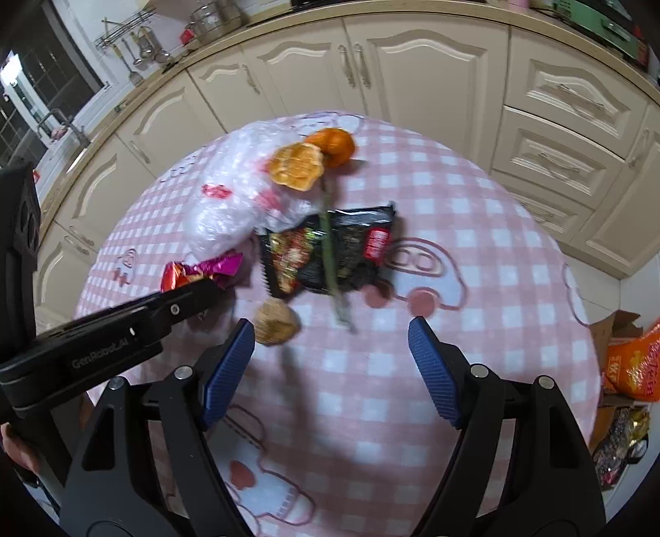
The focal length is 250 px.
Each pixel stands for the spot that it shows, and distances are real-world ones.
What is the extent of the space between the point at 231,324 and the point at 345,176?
13.3 cm

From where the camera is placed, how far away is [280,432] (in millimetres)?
113

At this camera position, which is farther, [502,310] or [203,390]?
[502,310]

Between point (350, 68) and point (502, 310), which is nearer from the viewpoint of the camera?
point (502, 310)

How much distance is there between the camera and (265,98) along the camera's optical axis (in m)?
0.82

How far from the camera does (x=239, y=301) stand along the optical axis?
16.0 centimetres

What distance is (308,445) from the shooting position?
106 mm

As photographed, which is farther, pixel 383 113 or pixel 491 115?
pixel 383 113

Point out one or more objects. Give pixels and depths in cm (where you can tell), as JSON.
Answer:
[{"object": "orange bag", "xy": [631, 364]}, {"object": "green stem", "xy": [328, 248], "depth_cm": 14.1}, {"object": "mandarin", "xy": [336, 147], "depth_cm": 16.5}]

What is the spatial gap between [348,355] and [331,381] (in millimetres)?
17

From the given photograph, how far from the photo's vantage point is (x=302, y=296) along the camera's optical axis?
0.490 ft

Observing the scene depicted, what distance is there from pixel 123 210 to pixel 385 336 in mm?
1142

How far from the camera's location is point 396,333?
12.5 cm

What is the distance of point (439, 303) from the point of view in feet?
0.41

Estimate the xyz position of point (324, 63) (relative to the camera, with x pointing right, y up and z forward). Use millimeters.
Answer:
(-22, 555, 591)

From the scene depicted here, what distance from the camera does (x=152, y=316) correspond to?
3.57 inches

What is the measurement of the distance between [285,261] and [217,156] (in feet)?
0.34

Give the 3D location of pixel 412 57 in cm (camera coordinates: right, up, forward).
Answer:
(19.8, 48.2, 46.5)
